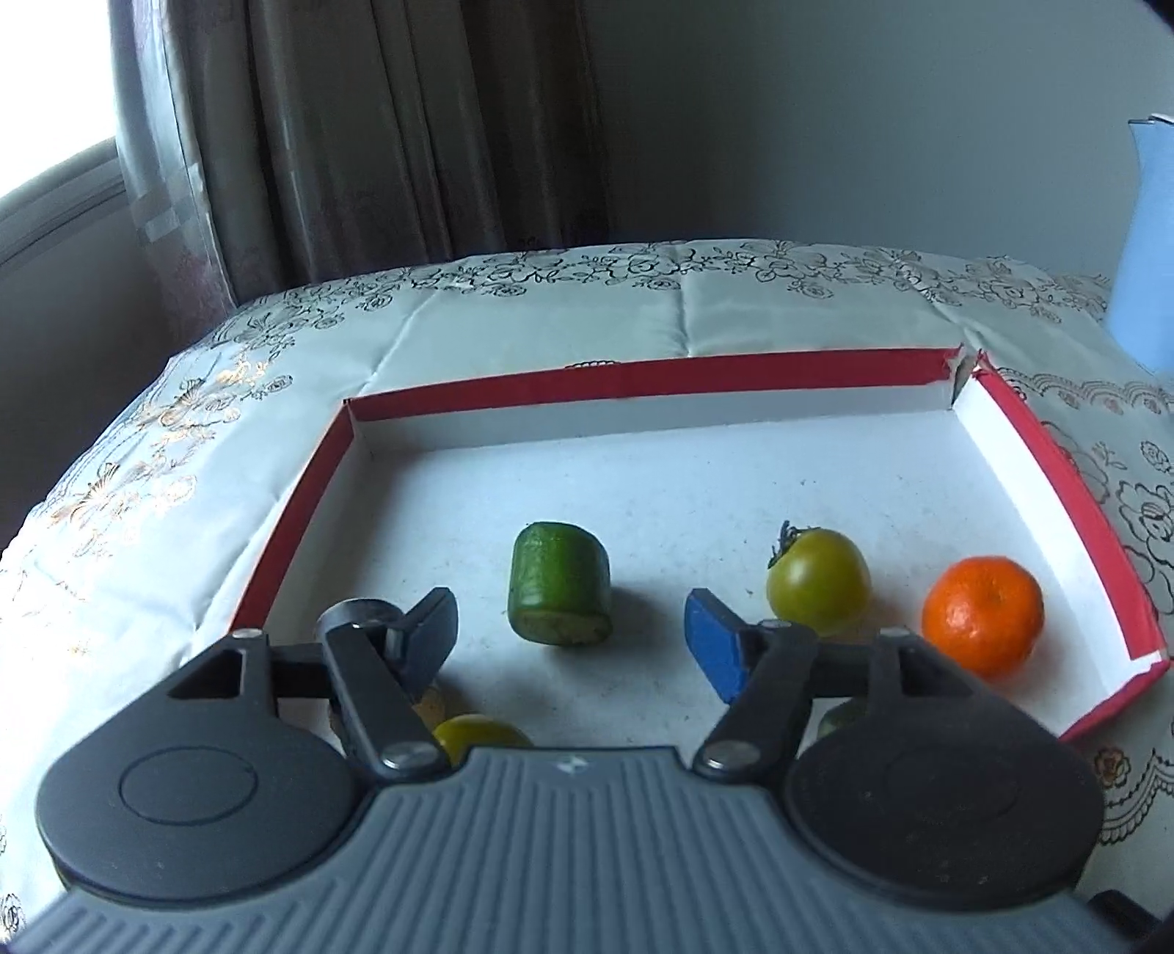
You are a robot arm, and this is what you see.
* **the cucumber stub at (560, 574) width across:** 3.1cm.
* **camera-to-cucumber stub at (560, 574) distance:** 16.0cm.
